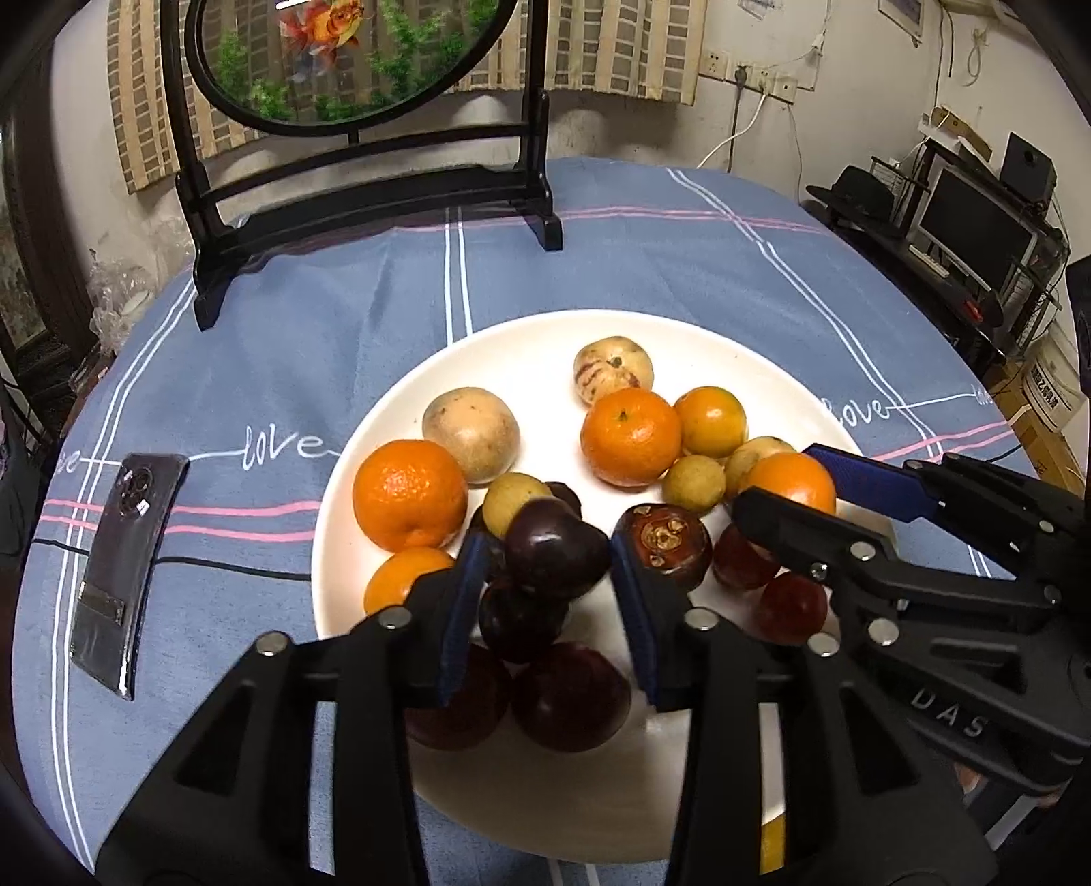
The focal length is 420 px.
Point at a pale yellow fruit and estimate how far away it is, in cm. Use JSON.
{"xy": [611, 364], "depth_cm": 20.0}
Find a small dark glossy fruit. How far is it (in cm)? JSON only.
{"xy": [570, 699], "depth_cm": 10.5}
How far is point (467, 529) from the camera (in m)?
0.16
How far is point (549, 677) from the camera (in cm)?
10.9
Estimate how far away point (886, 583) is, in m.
0.06
